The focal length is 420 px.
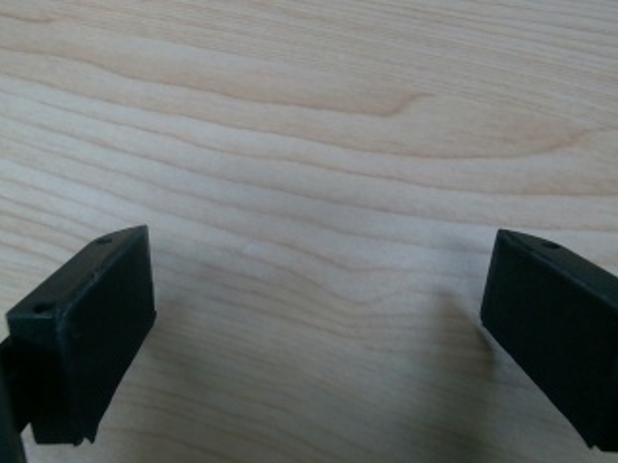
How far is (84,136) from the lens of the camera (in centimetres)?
12.3

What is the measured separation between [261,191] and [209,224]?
0.058 feet

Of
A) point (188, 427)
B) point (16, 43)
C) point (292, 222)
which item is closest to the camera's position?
point (188, 427)

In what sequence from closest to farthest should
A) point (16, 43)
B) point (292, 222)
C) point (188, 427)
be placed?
point (188, 427) → point (292, 222) → point (16, 43)

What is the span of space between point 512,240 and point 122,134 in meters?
0.110

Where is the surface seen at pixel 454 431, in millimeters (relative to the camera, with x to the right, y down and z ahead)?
(33, 45, 97)

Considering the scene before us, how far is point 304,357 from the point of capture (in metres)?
0.101

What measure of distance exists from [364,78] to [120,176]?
8.4 cm

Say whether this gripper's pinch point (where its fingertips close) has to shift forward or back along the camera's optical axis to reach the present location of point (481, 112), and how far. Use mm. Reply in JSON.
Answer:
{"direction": "forward", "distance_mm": 25}

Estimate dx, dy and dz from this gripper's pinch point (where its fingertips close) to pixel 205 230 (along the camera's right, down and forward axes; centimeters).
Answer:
(-2.8, -0.7, 0.0)

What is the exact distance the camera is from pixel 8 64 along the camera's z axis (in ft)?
0.441

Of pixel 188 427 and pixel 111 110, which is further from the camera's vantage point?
pixel 111 110

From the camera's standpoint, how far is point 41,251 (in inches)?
4.19

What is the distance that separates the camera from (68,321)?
58mm

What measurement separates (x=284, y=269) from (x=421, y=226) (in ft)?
0.131

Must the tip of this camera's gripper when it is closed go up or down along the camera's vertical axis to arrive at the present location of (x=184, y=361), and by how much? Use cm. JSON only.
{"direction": "down", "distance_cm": 2.5}

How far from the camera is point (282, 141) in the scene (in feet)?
0.419

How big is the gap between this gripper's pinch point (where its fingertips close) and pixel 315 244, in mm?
4

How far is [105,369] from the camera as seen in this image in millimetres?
68

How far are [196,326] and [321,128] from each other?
2.77 inches

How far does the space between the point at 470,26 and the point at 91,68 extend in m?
0.134

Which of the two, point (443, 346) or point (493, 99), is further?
point (493, 99)

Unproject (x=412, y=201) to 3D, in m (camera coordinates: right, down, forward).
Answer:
(0.029, -0.008, 0.122)

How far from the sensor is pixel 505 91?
0.469 ft

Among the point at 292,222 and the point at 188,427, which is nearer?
the point at 188,427

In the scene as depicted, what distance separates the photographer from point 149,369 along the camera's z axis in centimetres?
9.6

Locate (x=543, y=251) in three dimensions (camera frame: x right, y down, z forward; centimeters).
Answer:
(4.3, 0.4, 8.1)
